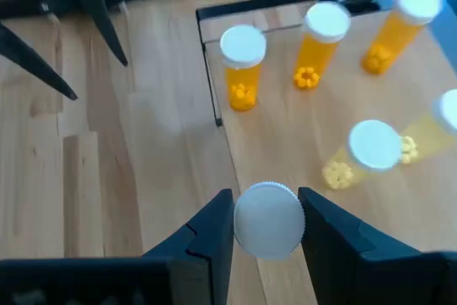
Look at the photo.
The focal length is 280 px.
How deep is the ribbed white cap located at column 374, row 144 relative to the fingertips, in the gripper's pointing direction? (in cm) Approximately 3.3 cm.
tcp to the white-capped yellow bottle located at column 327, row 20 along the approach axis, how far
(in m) Approximately 0.084 m.
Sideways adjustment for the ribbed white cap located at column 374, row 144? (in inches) 2.2 in right.
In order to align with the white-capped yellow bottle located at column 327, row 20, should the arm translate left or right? Right.
